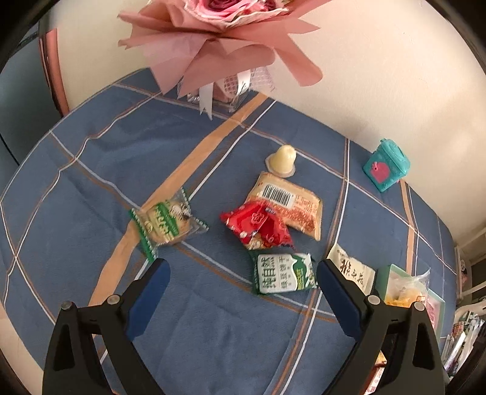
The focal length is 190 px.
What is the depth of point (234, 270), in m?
0.197
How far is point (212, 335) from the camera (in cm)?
15.8
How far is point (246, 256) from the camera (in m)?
0.206
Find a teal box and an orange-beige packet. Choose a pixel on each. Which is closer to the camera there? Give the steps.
Teal box: at (387, 165), depth ≈ 27.7 cm
Orange-beige packet: at (299, 207), depth ≈ 21.3 cm
Comparison: 21.3 < 27.7
Closer: orange-beige packet
